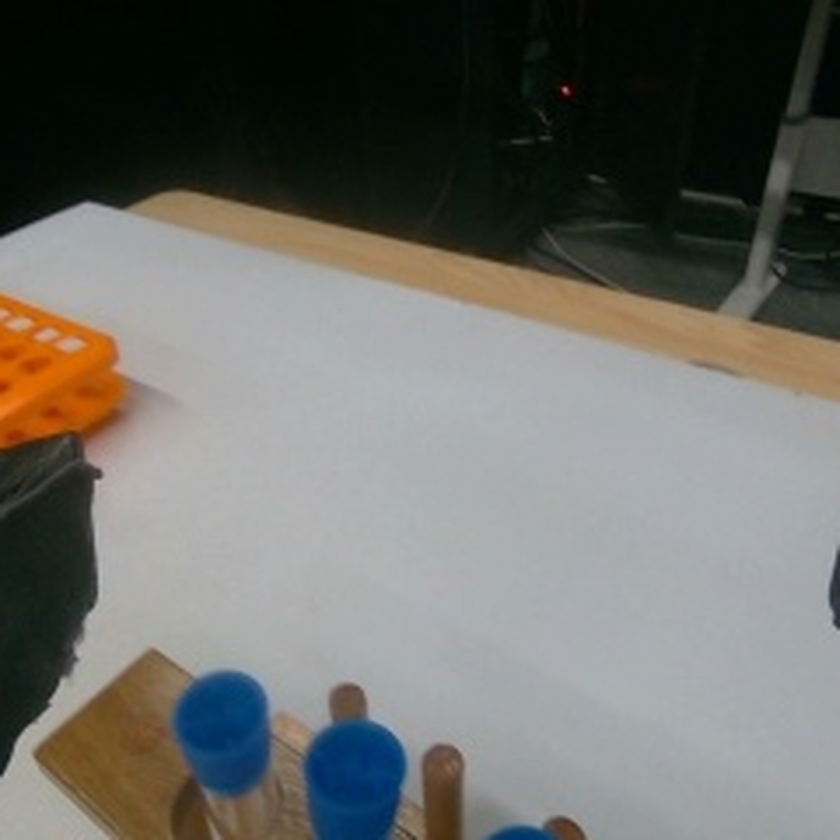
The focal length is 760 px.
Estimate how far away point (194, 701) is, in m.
0.132
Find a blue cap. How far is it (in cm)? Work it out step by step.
Position in the image: (222, 726)
Opposite edges: (222, 673), (222, 792)
Apparent span = 792 - 673 = 119 px
True span ≈ 2.0 cm
Distance from the camera = focal length * true span / apparent span = 760 * 2.0 / 119 = 12.8 cm
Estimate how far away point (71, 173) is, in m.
1.401
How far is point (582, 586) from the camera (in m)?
0.306
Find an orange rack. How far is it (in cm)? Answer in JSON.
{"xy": [5, 376], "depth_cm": 37.2}
